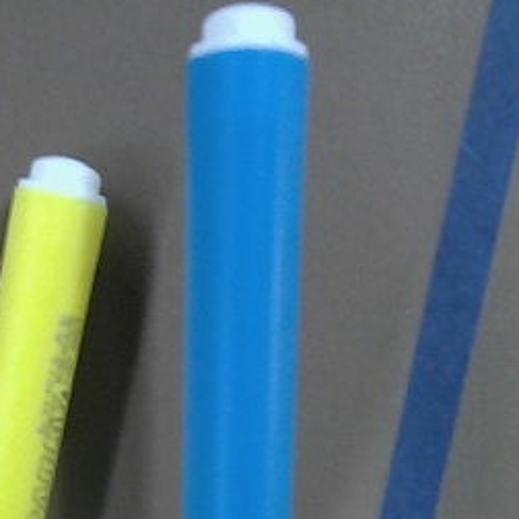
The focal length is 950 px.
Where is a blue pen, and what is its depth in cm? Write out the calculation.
Pixel: (250, 56)
Edges: (186, 447), (294, 448)
Size in pixels = √((294 − 186)² + (448 − 447)²) = 108 px
Real size ≈ 1.3 cm
Depth = focal length × real size / size in pixels = 950 × 1.3 / 108 = 11.4 cm
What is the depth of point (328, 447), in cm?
17.4
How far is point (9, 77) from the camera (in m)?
0.167
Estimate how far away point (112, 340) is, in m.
0.172
